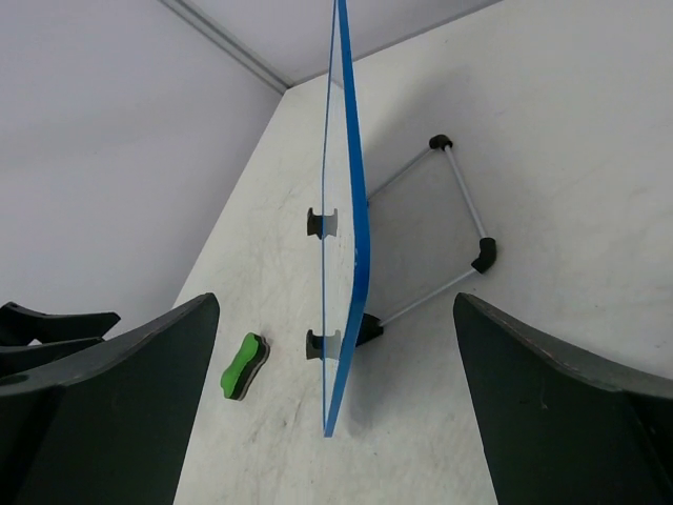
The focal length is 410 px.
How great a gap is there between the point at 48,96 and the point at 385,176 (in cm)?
61.3

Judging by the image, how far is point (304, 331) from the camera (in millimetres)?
423

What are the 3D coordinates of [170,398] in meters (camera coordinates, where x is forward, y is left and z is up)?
(0.109, 0.045, -0.037)

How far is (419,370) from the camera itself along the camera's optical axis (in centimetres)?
29.1

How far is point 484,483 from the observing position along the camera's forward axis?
22.6cm

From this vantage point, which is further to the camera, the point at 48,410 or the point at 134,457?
the point at 134,457

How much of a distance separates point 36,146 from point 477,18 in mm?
702

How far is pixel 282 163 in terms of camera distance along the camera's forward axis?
2.222 feet

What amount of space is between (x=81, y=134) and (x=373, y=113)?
1.743ft

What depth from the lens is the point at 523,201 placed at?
28.6cm

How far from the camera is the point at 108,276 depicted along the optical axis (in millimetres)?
773

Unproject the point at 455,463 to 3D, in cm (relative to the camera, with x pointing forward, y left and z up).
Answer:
(24.3, -7.1, -12.2)

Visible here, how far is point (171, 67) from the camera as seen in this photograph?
76.2 cm

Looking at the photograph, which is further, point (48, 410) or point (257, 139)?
point (257, 139)

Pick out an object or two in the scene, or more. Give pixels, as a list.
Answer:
- wire stand (465,194)

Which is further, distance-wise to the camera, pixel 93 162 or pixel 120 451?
pixel 93 162

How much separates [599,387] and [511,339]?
3.2cm

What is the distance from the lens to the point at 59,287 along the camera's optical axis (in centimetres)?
73.5
